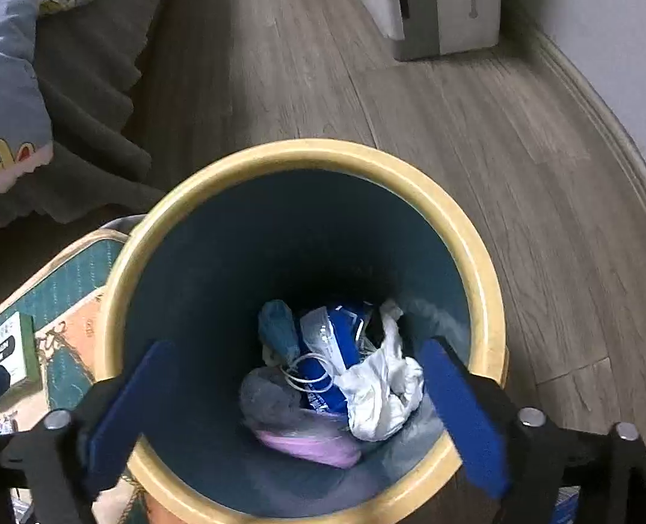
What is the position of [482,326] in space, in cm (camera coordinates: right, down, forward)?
(8.4, 3.4, 18.0)

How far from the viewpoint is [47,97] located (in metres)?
0.35

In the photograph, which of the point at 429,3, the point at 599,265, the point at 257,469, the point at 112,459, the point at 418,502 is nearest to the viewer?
the point at 112,459

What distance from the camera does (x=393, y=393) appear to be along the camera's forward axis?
349mm

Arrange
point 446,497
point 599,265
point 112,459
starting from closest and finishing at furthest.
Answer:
point 112,459 < point 446,497 < point 599,265

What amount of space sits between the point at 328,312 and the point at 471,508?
0.982 feet

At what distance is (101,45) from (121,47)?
0.275 feet

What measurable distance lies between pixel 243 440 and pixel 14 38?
488 millimetres

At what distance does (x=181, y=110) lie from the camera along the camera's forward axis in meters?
0.72

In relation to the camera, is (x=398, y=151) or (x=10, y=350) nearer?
(x=10, y=350)

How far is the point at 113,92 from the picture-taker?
19.93 inches

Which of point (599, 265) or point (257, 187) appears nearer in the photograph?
point (257, 187)

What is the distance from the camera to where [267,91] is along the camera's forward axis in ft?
2.22

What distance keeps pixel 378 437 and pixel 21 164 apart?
477mm

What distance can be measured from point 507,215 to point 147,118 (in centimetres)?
76.3

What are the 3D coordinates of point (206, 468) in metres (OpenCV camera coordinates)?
(-0.080, 0.148, 0.224)

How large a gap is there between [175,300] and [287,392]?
0.503ft

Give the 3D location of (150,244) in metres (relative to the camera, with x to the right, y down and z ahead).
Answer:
(-0.126, -0.012, 0.250)

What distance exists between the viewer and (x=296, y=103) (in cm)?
64.5

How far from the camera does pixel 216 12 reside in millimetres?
905

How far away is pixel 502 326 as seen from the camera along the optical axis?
17.5cm

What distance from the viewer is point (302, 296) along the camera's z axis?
412 mm

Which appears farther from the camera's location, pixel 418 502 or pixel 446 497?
pixel 446 497
